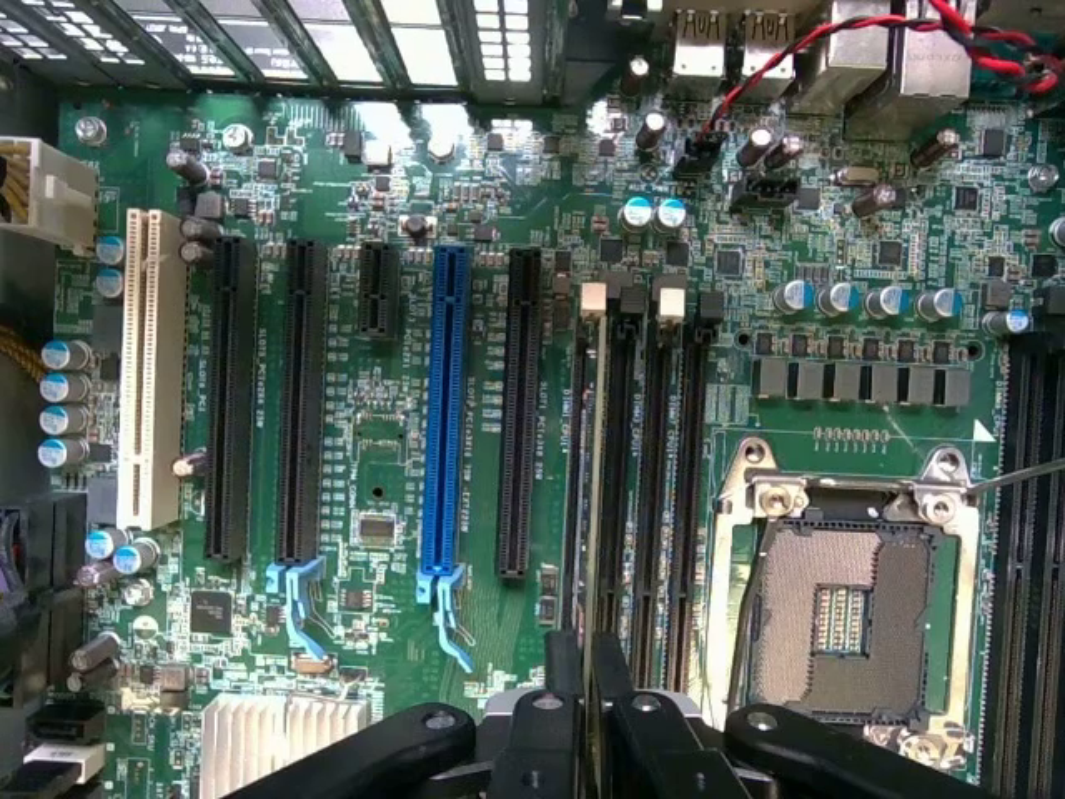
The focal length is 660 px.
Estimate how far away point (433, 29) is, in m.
0.152
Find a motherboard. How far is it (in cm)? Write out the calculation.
Position in the image: (441, 383)
Edge pixels: (43, 445), (1003, 432)
Size in pixels = sqrt((1003 - 43)^2 + (445 - 432)^2) = 960 px
Actual size ≈ 27.2 cm
Distance from the camera = focal length * actual size / size in pixels = 660 * 27.2 / 960 = 18.7 cm
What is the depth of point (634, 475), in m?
0.188
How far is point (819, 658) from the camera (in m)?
0.188
